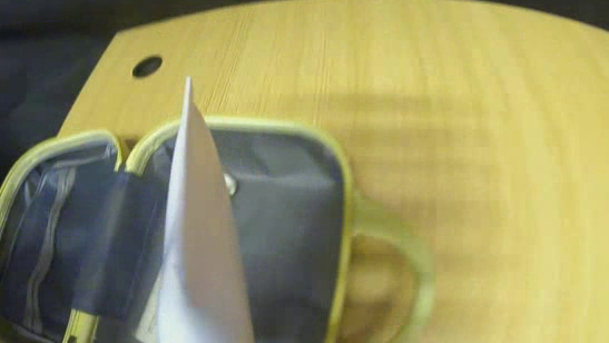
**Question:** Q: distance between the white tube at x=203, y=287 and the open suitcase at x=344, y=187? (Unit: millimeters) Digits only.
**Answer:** 201

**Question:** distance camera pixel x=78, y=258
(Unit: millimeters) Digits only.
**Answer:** 305

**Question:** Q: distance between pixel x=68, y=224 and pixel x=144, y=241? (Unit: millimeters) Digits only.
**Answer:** 131

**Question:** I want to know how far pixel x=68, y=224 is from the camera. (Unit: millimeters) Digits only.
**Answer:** 331

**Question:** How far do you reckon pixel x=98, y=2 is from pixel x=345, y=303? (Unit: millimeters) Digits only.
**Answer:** 531

